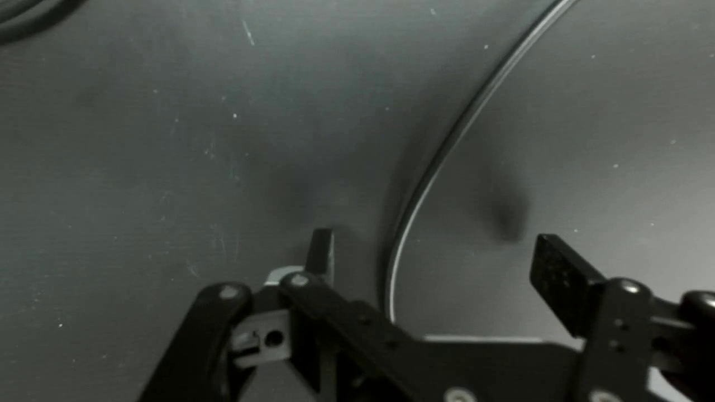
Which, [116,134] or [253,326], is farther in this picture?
[116,134]

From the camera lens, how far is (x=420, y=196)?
0.166 meters

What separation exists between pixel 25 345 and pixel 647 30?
0.981 feet

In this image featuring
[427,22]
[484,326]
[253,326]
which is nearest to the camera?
[253,326]

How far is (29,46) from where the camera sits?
147 millimetres

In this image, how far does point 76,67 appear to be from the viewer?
14.9cm

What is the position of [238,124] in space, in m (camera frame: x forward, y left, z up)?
(0.156, 0.046, 0.030)

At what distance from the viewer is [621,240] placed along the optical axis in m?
0.174

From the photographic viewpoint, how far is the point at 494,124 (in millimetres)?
155

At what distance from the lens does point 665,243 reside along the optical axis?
174 millimetres

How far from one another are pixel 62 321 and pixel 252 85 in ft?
0.489

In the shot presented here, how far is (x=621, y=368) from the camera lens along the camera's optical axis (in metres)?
0.078

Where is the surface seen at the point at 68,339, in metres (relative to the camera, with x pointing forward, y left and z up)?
(0.199, 0.141, -0.066)

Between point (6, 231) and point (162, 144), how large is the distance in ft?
0.277

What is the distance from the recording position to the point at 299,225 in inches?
6.80

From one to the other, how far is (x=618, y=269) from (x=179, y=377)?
0.586 ft

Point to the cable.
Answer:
(465,124)
